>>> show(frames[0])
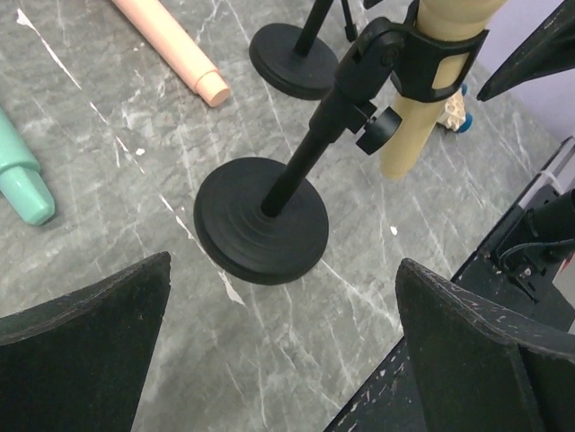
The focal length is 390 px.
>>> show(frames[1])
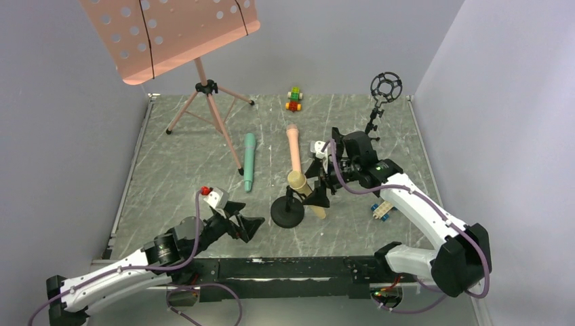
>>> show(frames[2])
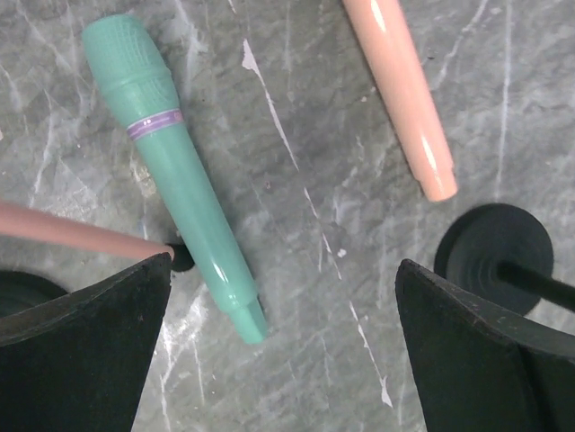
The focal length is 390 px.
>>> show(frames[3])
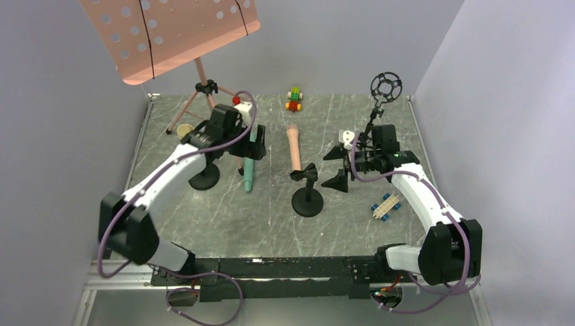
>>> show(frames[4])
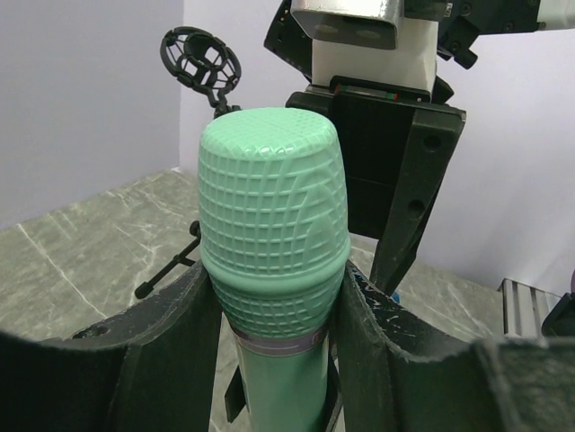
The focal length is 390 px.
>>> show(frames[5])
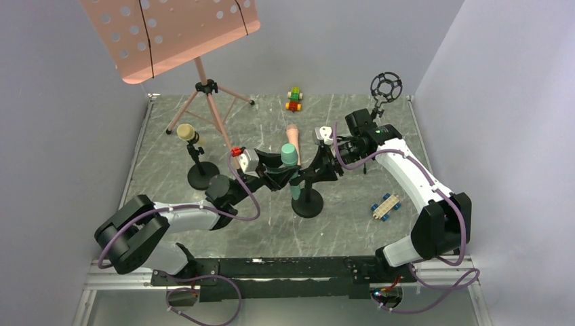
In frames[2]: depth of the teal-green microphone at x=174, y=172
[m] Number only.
0.250
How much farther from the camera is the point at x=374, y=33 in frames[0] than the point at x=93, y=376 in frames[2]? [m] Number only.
0.090
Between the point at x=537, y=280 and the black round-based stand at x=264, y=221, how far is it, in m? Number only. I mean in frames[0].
0.315
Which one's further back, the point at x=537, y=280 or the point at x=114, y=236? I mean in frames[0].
point at x=537, y=280
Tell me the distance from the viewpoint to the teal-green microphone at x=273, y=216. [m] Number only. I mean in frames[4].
0.092
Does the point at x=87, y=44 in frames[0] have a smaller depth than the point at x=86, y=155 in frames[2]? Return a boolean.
false
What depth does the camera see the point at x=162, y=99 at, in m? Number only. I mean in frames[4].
0.782
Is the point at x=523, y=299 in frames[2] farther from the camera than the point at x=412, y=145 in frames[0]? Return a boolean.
true
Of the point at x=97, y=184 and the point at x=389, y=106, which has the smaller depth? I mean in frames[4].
point at x=389, y=106
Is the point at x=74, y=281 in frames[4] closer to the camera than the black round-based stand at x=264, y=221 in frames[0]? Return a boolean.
false
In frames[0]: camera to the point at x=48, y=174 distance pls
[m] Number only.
0.285
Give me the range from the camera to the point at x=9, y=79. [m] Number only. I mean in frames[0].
0.310
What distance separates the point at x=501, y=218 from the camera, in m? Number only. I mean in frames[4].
0.636
